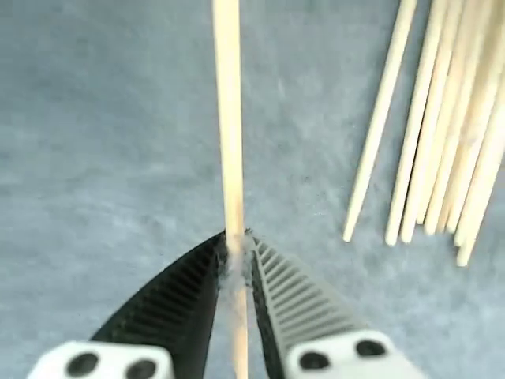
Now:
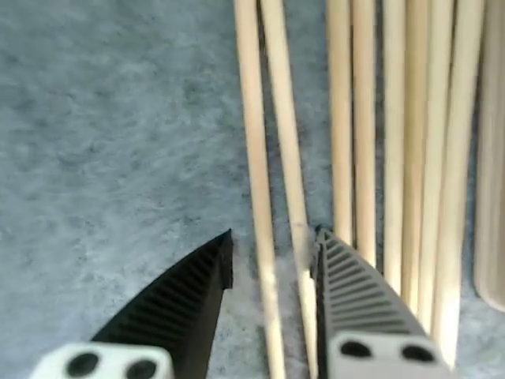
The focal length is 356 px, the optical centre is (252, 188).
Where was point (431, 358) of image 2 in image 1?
on the gripper
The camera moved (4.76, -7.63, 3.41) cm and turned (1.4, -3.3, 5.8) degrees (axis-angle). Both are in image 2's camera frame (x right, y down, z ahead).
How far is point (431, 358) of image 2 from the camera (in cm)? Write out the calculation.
In image 1: it moves with the camera, so can't triangulate
Depth ≈ 7.5 cm
